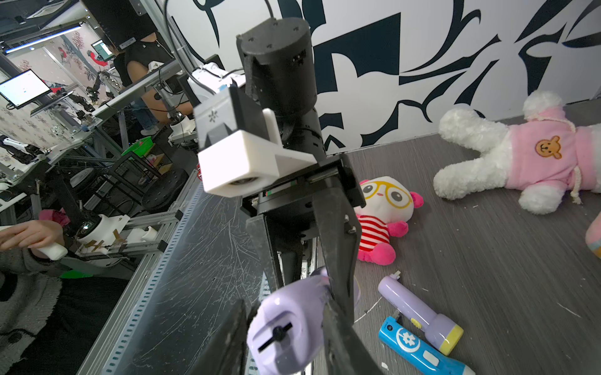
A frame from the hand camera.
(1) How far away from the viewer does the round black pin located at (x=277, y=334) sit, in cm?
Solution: 10.6 cm
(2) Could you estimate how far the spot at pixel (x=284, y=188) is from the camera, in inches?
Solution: 6.9 in
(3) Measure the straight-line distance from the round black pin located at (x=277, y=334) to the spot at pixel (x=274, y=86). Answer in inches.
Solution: 6.4 in
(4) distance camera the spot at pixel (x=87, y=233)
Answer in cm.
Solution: 73.6 cm
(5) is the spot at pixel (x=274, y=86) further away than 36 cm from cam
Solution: No
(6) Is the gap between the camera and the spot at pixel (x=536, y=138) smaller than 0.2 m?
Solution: No
